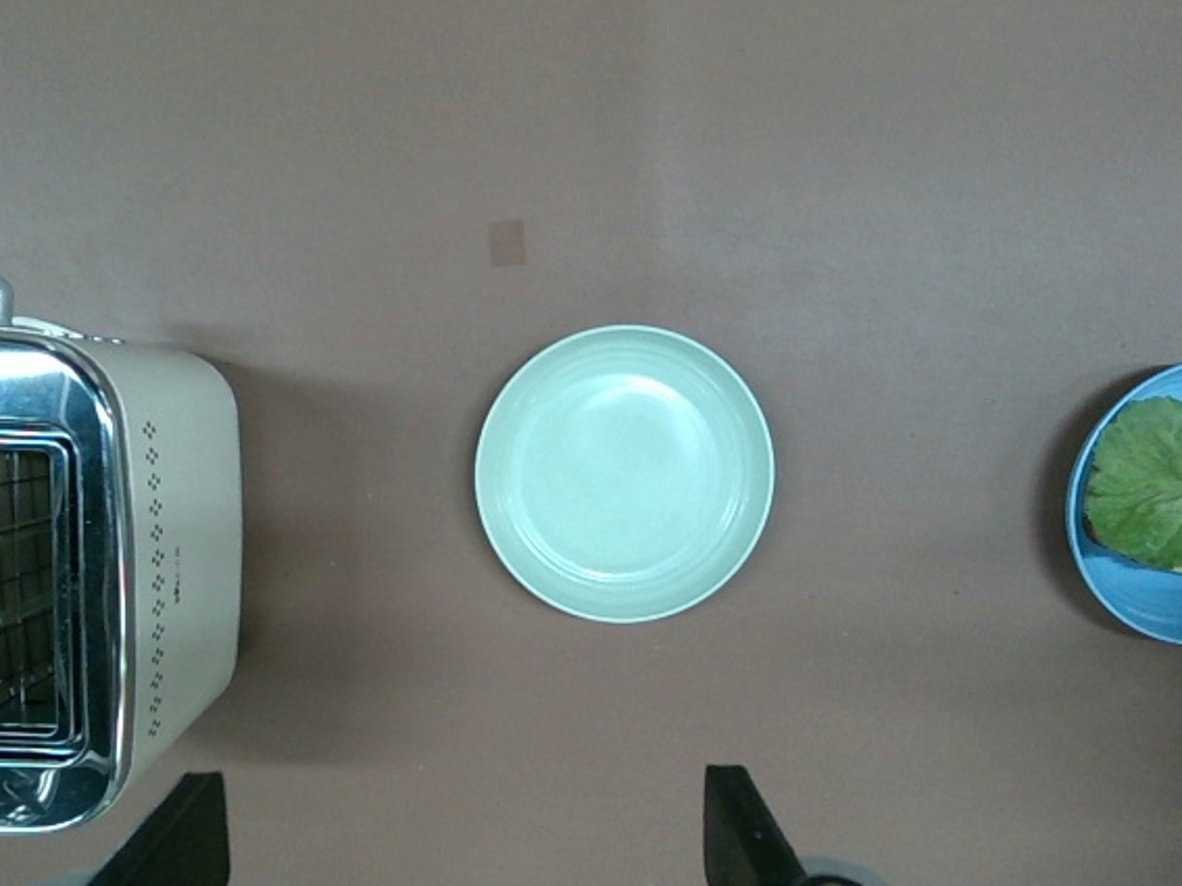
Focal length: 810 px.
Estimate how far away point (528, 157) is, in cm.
53.5
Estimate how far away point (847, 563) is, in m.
0.569
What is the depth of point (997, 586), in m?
0.572
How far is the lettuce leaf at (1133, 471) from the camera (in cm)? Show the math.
True size ≈ 10.3 cm
Opposite edges: (1133, 403), (1133, 557)
Apparent size = 557 - 403 = 154 px
Distance from the camera = focal length * true size / apparent size = 810 * 10.3 / 154 = 54.2 cm
